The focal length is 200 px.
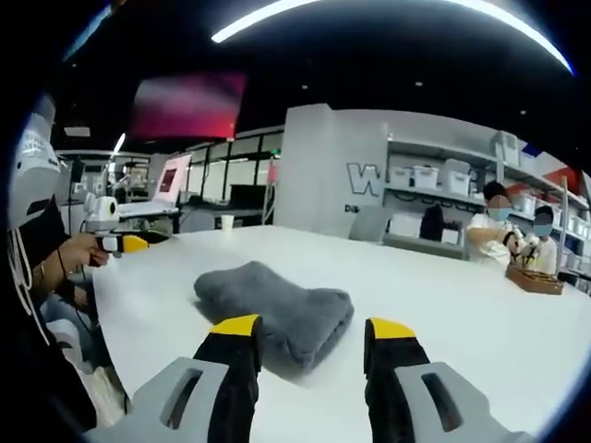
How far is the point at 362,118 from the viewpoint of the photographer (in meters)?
2.578

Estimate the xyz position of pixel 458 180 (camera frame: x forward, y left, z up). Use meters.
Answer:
(1.577, -1.614, 0.535)

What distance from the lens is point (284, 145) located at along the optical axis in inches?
113.40

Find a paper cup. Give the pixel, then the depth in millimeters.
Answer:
(226, 221), 973 millimeters

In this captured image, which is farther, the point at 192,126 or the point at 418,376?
the point at 192,126

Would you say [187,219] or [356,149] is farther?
[356,149]

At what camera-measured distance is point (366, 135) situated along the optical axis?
258.1cm

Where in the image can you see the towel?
(272, 309)

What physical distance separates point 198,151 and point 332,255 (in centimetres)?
569.5

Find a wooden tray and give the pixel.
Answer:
(534, 280)

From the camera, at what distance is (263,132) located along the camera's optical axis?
12.308 feet

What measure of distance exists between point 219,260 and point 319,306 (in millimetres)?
392

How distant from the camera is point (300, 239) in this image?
1.039 m

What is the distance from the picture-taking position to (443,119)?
2.064 m

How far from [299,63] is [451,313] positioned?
2.715 metres

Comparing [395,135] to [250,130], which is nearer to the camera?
[395,135]

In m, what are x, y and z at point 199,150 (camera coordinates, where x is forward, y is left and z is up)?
(4.729, 3.153, 2.323)

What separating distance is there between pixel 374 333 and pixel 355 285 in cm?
42.5

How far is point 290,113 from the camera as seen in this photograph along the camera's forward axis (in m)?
2.798

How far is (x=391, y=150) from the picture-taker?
2.293m
